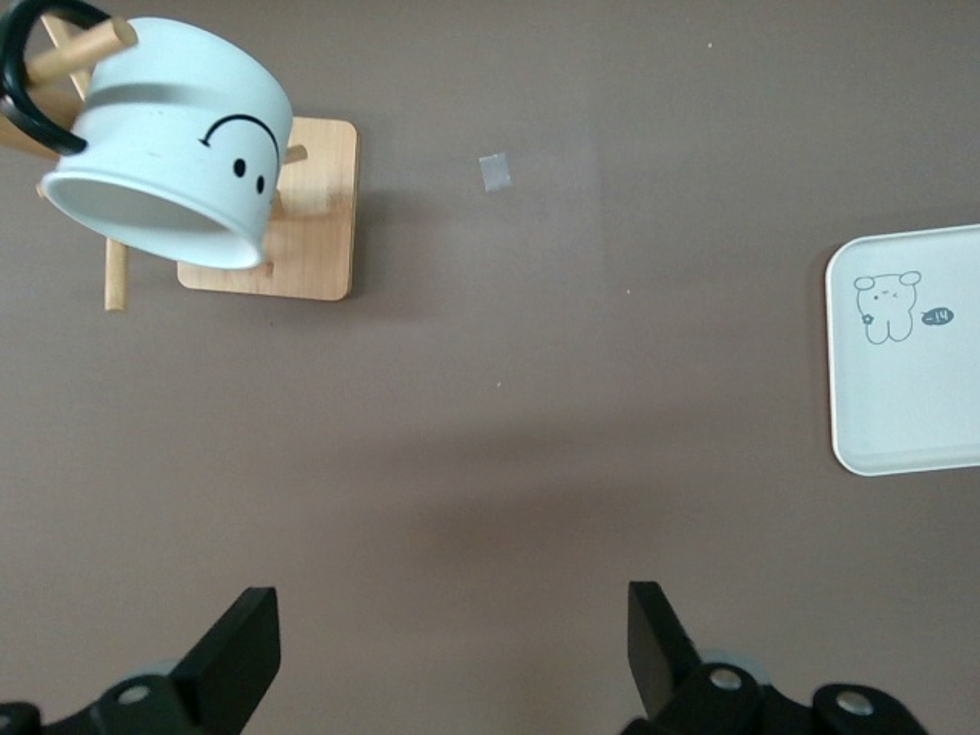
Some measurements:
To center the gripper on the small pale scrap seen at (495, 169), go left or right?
right

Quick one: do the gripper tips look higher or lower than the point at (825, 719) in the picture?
higher

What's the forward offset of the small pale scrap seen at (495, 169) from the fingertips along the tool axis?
approx. 15.3 inches

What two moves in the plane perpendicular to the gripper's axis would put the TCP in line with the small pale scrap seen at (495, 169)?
right by 0.4 inches, up by 8.4 inches

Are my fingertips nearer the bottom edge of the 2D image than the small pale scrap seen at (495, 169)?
yes

